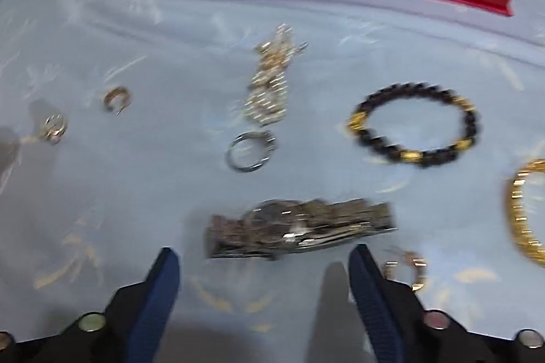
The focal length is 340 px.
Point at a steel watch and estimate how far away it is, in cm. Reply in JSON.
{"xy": [299, 229], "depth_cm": 13.8}
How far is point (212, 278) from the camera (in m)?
0.138
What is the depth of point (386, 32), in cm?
20.8
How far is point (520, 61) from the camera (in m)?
0.188
